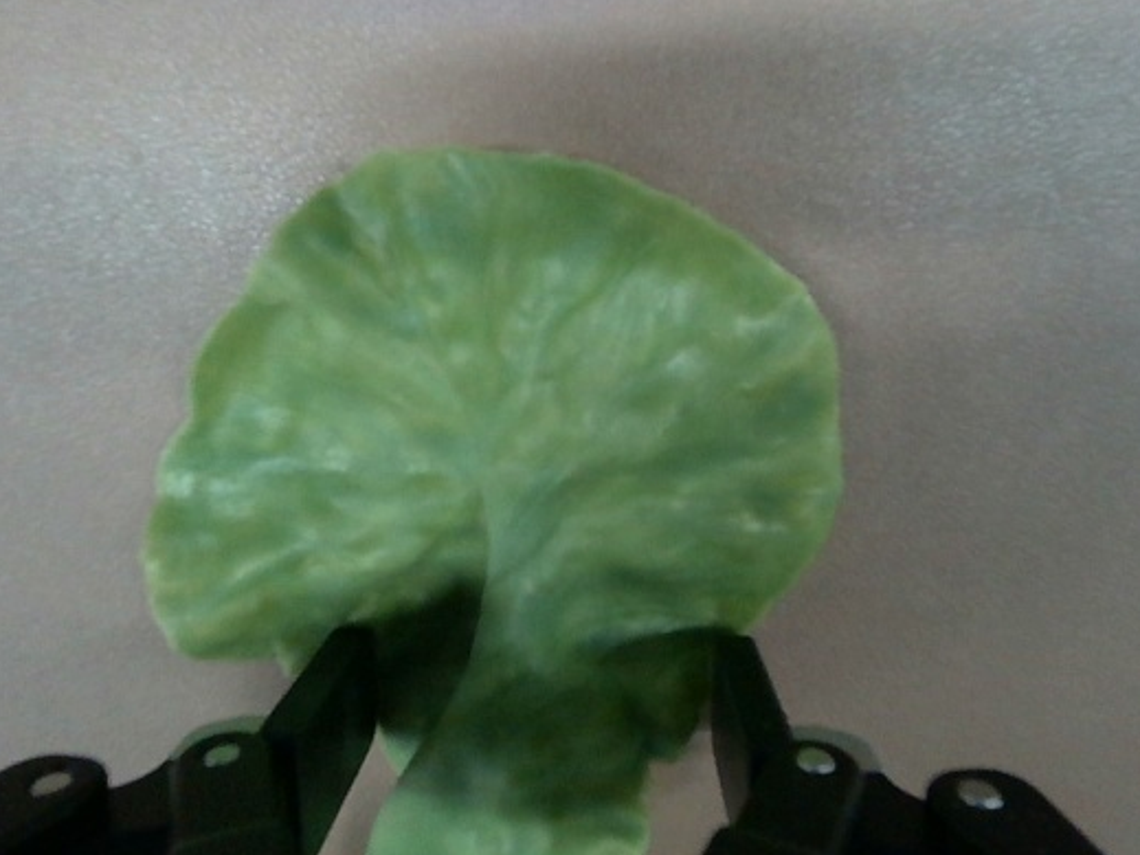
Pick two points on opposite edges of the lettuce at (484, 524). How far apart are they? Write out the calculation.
Actual size ≈ 9.4 cm
Endpoints: (199, 362), (706, 651)
Apparent size = √((706 − 199)² + (651 − 362)²) = 584 px
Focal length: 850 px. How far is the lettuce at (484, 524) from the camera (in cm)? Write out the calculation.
Depth = focal length × actual size ÷ apparent size = 850 × 9.4 ÷ 584 = 13.7 cm
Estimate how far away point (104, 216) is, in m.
0.137
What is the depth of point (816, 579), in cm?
15.6
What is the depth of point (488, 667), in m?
0.137
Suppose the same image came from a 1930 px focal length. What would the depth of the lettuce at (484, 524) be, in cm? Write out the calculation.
Depth = focal length × actual size ÷ apparent size = 1930 × 9.4 ÷ 584 = 31.1 cm
